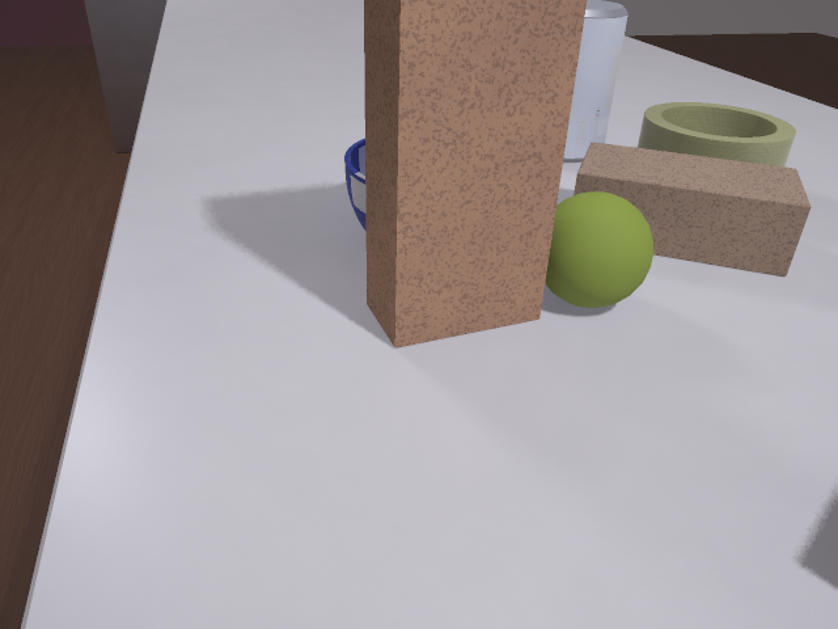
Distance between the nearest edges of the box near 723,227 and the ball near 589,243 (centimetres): 4.0
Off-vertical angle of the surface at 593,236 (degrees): 38
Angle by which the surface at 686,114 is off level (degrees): 90
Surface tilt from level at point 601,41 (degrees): 90
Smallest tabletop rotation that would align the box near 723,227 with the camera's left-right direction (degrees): 19
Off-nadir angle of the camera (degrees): 58
